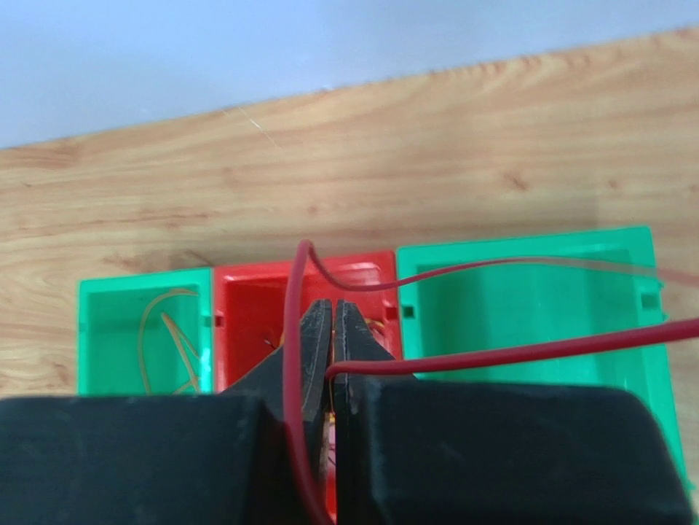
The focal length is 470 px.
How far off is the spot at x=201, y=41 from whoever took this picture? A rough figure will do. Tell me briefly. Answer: It's 31 centimeters away.
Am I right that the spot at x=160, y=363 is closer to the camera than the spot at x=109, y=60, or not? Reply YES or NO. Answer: NO.
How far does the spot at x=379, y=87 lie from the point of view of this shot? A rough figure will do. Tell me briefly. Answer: The camera is 36 centimeters from the spot at x=379, y=87.
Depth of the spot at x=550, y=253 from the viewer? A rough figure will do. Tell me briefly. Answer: The depth is 23 centimeters.
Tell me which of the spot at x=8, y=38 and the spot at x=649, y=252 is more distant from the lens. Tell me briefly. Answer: That would be the spot at x=8, y=38.
